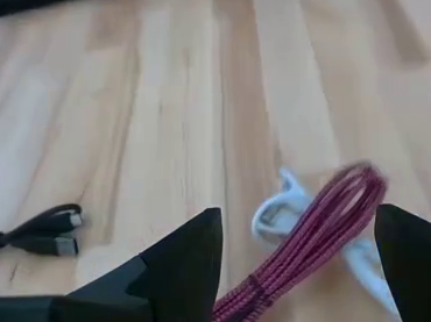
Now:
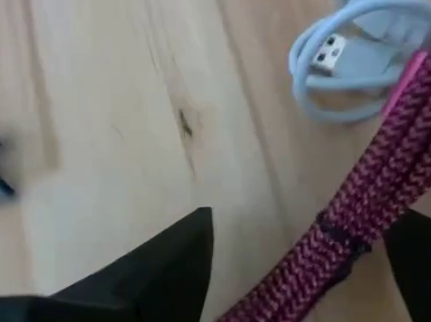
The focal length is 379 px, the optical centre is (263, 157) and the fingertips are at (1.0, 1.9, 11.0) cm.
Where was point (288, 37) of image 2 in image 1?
[256, 202]
